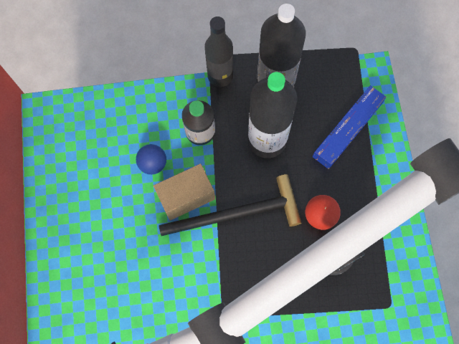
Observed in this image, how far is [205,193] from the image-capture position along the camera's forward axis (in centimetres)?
121.1

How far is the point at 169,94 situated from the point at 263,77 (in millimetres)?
236

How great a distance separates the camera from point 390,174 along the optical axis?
1299 millimetres

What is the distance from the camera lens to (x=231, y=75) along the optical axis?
133.8 centimetres

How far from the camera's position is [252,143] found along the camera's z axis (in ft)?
4.159

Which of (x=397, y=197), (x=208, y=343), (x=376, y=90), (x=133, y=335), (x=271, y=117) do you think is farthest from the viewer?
(x=376, y=90)

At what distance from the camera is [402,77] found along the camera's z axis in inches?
79.84

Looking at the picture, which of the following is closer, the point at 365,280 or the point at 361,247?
the point at 361,247

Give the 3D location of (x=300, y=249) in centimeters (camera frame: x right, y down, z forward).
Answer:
(15.3, 16.5, 125.3)

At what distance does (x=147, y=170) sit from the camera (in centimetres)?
125.7

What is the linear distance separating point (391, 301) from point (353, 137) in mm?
360

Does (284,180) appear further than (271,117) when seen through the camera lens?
Yes

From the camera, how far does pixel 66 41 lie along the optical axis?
2081 mm

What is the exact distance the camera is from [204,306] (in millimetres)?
1222

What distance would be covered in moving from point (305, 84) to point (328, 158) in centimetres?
20.0

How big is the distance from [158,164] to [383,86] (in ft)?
1.806

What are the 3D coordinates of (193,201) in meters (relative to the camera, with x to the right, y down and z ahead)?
(-0.074, 0.060, 1.215)
